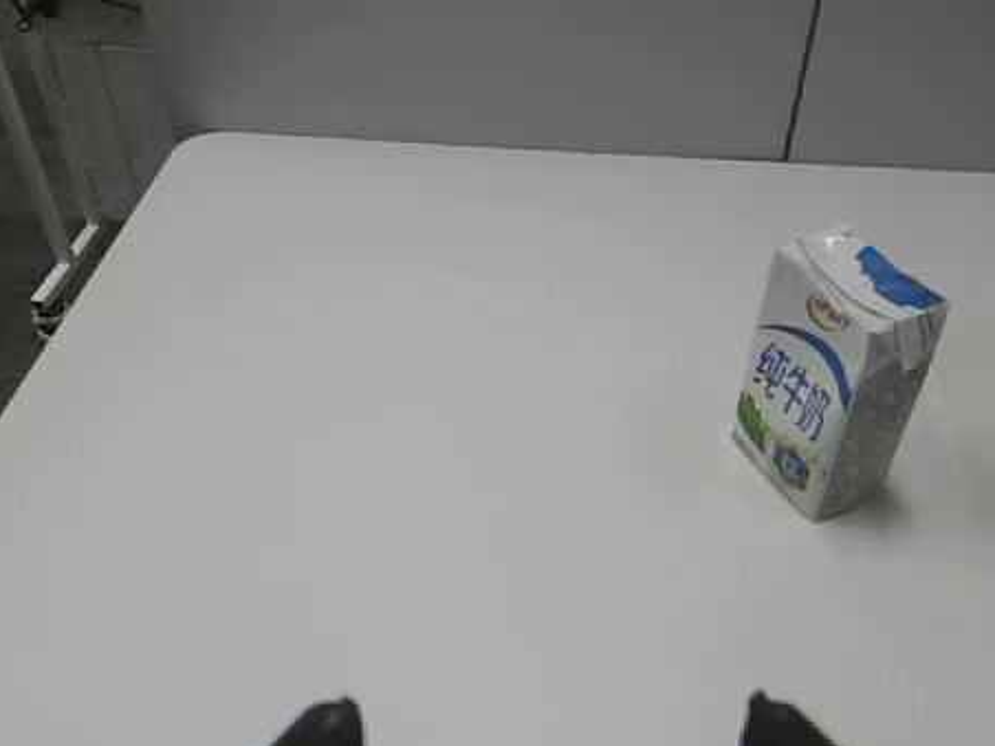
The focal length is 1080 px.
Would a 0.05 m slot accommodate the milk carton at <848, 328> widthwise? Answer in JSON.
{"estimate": false}
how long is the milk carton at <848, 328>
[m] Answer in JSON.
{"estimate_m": 0.113}
